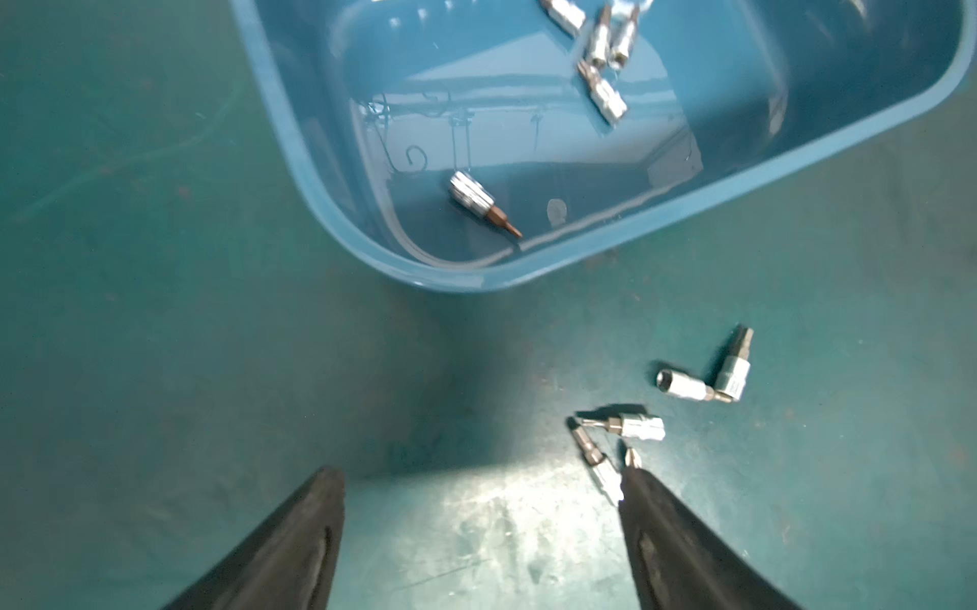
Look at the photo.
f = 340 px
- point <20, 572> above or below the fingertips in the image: below
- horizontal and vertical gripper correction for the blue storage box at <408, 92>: left: 4 cm / up: 10 cm
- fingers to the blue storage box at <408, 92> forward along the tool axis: 12 cm
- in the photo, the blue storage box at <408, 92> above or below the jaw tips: above
